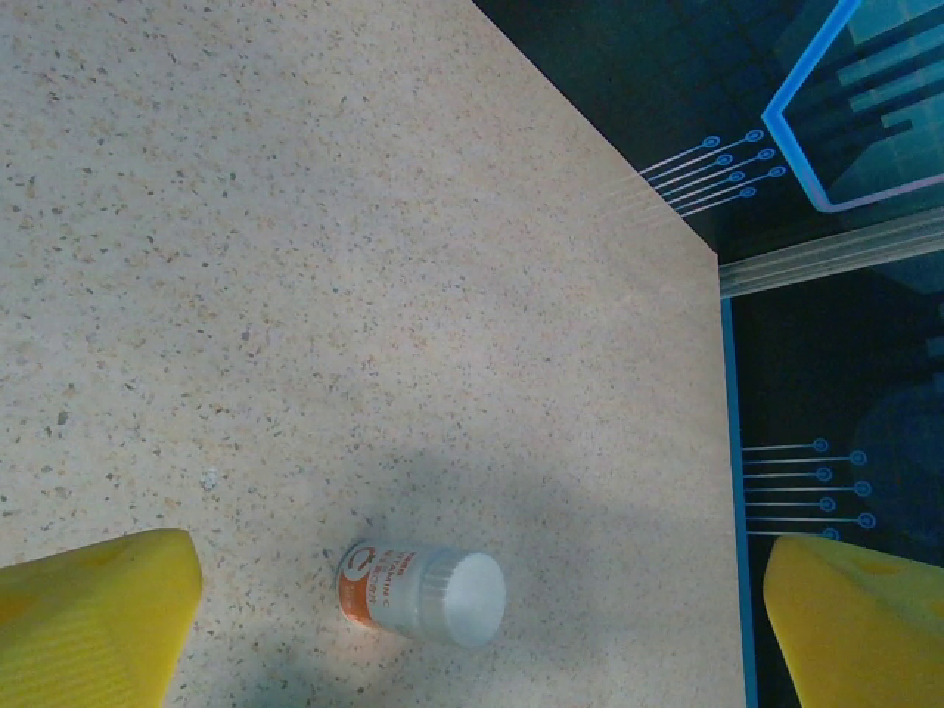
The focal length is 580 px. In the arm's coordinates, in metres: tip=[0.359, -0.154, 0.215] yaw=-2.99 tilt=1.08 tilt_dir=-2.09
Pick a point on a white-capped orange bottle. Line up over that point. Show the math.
White-capped orange bottle: pixel (421, 589)
Where the gripper would land: (91, 538)
Gap right in the picture ≈ 0.114 m
Gap up in the picture ≈ -0.021 m
Picture right, in the arm's axes = (cos(yaw), sin(yaw)) = (cos(-2.99), sin(-2.99)) = (-0.989, -0.151)
Picture up, in the arm's axes = (-sin(yaw), cos(yaw)) = (0.151, -0.989)
Move = gap right × picture right + gap up × picture up = 0.114 × (-0.989, -0.151) + (-0.021) × (0.151, -0.989) = (-0.116, 0.004) m
Goal = tip + move = (0.359, -0.154) + (-0.116, 0.004) = (0.243, -0.150) m
Distance to move = √((-0.116)² + 0.004²) = 0.116 m
Already lined up (within 0.02 m)? 0.116 ≥ 0.02, so no
